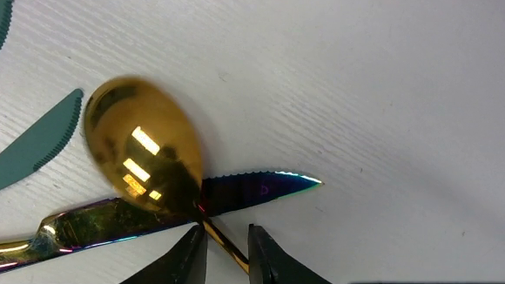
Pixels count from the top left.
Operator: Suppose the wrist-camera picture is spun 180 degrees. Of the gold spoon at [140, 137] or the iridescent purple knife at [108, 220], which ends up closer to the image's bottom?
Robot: The gold spoon.
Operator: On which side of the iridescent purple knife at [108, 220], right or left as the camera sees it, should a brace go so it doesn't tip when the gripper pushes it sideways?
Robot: Left.
